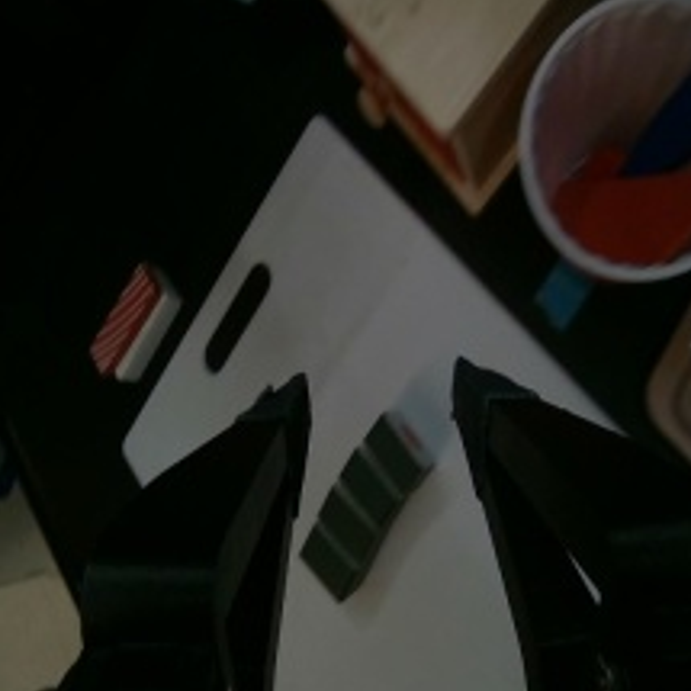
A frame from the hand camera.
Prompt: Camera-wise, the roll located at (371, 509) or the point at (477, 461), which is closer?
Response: point at (477, 461)

